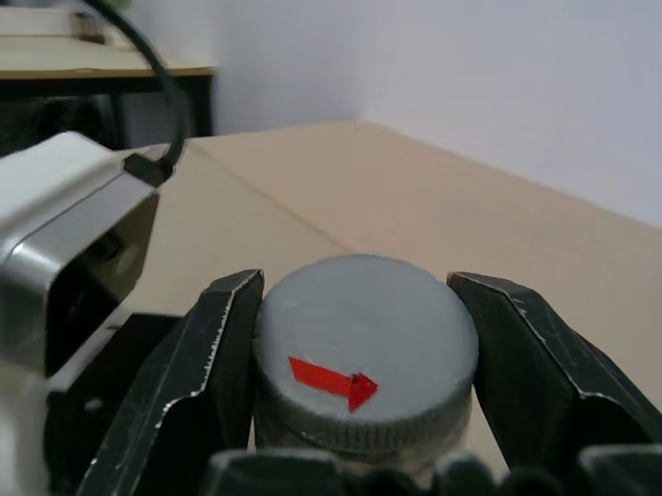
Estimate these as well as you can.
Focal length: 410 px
> If I'm looking through this camera, how far away is the grey lid?
0.085 m.
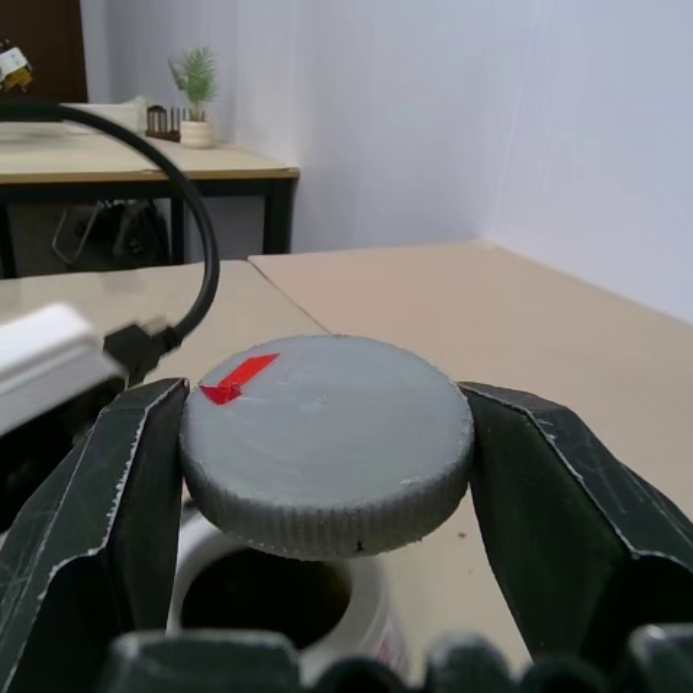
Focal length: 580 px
> If I'm looking through this camera, how far away is the grey lid?
0.086 m.
